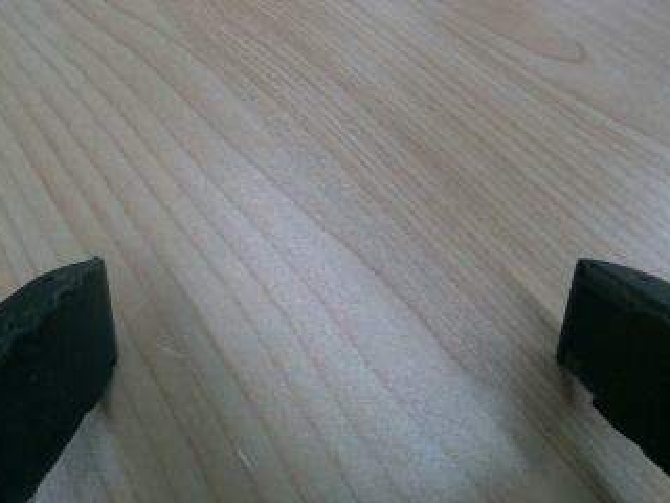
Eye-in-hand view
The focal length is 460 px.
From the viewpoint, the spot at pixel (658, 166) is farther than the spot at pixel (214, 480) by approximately 41 mm.
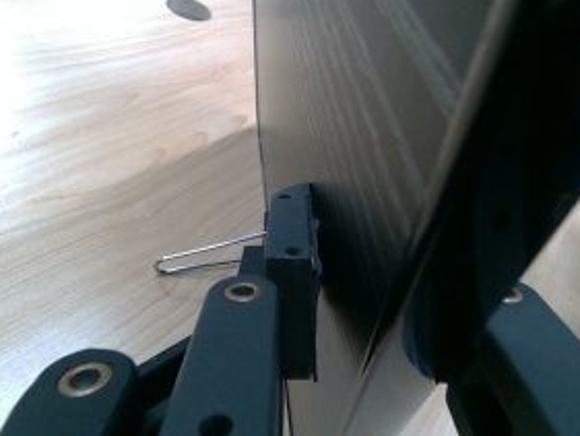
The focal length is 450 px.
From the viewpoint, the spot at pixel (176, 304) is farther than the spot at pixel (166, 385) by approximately 189 mm.
